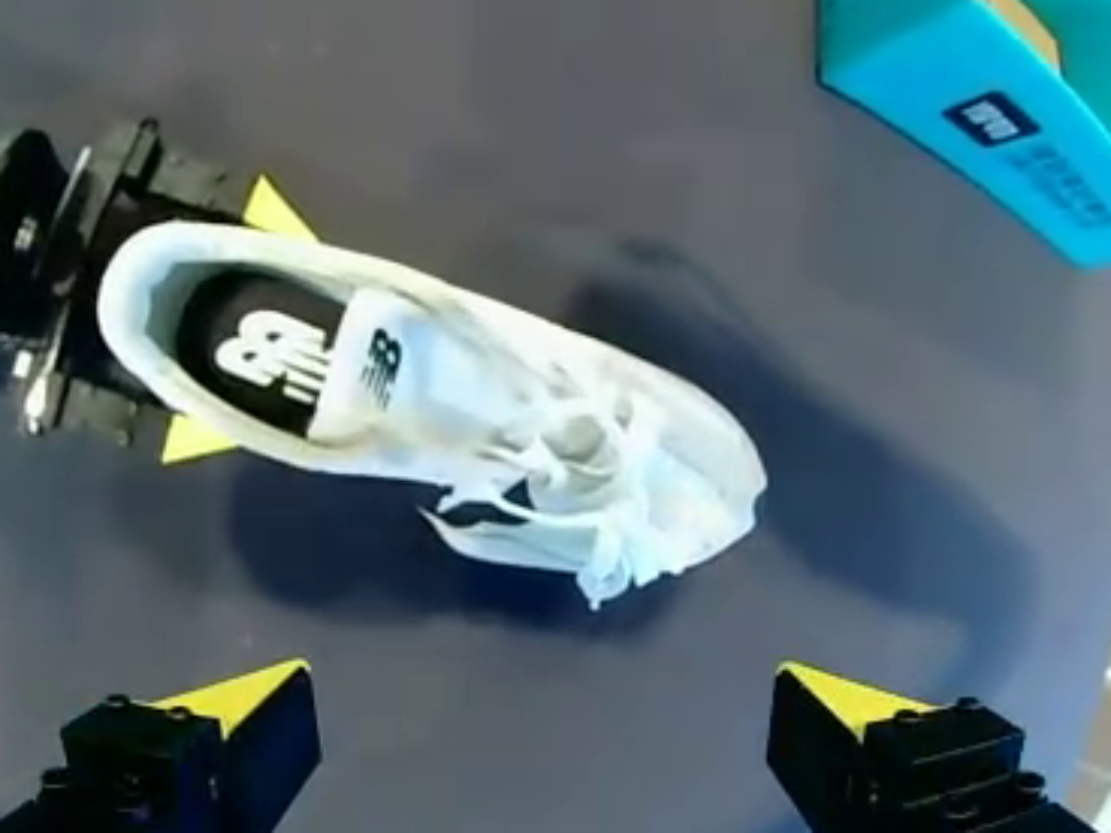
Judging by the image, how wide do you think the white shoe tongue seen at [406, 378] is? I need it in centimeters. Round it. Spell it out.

Six centimetres

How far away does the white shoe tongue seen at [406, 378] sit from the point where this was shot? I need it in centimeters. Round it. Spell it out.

Twenty centimetres

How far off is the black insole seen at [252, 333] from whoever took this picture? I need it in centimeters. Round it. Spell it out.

Twenty-three centimetres

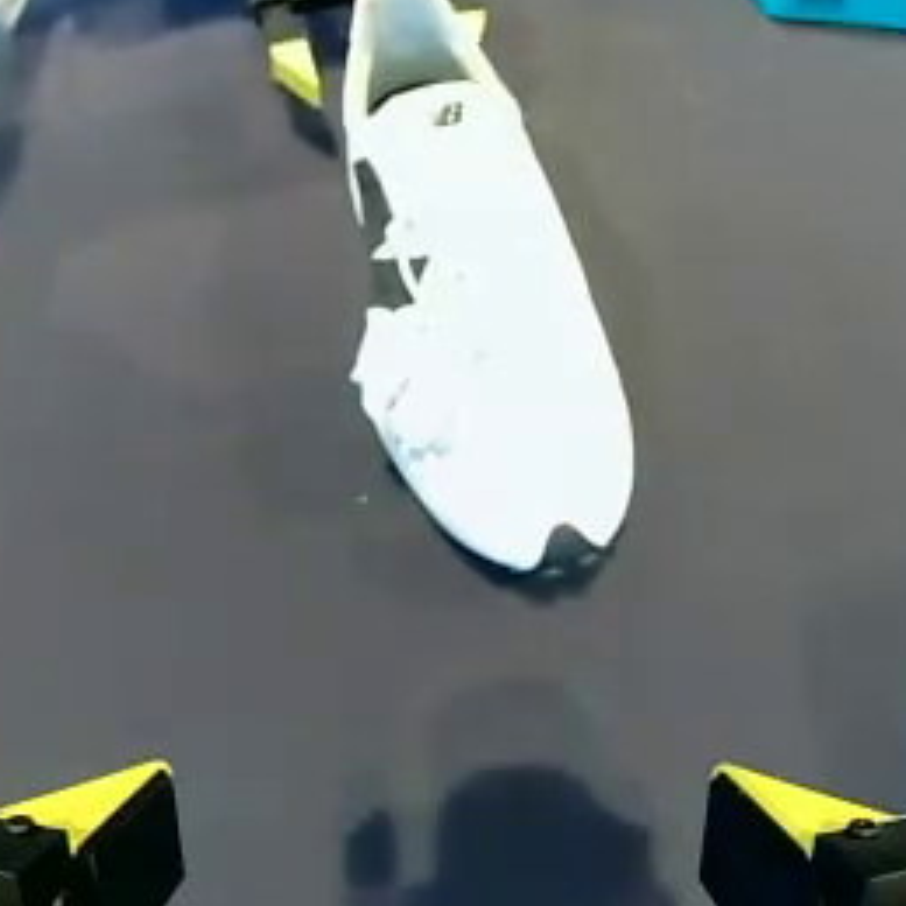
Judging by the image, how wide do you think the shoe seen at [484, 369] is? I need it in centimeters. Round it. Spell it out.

Nine centimetres

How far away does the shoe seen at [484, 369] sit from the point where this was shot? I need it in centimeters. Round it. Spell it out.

Twenty-eight centimetres

